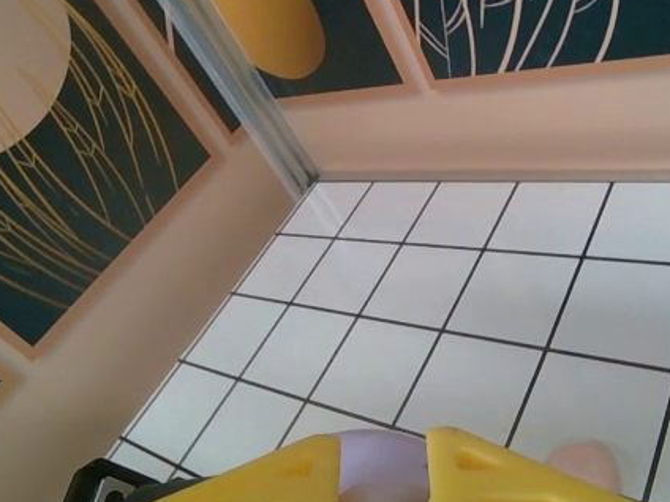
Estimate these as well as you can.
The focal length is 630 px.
The camera is separated from point <536, 289> by 544 mm.
The camera is separated from point <209, 24> by 770 mm.
The camera is separated from point <75, 215> by 696 mm.
The camera is separated from point <234, 26> by 768 mm.
The camera is separated from point <196, 404> by 655 mm.
The camera is separated from point <628, 344> by 462 mm.
The distance from point <188, 322> to point <75, 215> is 180 mm.
